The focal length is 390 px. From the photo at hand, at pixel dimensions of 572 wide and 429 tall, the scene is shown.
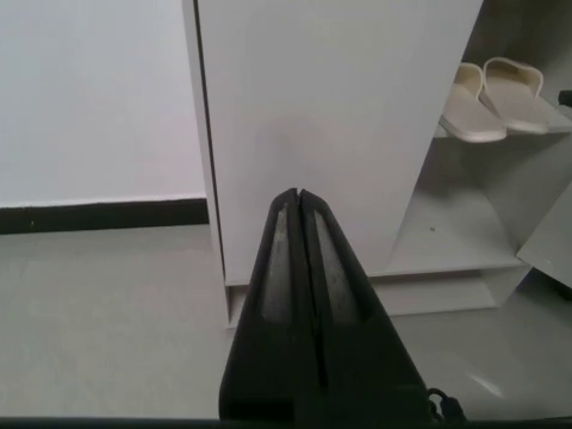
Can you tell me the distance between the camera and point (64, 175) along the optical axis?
0.595m

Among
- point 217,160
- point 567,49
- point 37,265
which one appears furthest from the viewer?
point 37,265

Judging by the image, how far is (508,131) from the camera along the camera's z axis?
0.449 meters

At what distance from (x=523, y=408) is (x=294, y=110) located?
526 mm

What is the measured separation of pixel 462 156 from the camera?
0.680 meters

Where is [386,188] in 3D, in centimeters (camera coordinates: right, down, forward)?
(10.5, -2.7, 41.3)

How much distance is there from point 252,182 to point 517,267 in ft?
1.464

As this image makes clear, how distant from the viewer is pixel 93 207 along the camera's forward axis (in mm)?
634

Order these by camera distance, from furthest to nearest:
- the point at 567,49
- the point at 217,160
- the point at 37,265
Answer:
the point at 37,265, the point at 567,49, the point at 217,160

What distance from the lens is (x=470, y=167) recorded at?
0.660 metres

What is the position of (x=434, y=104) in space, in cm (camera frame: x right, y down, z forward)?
(13.0, -9.7, 34.9)

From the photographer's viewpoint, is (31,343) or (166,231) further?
(166,231)

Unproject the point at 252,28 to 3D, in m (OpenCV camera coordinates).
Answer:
(-0.025, -0.135, 0.279)

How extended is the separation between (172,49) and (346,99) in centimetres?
28.5

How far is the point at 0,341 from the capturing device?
1.748 feet

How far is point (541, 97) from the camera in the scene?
0.505 metres

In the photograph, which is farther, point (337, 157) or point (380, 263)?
point (380, 263)

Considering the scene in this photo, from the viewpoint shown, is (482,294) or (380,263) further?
(482,294)

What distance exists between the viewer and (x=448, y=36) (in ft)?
1.010

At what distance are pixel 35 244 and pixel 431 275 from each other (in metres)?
0.678

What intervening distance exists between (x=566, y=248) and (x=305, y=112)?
392 millimetres

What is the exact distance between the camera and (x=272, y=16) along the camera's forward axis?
0.277 m

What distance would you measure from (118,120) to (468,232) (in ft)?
1.771
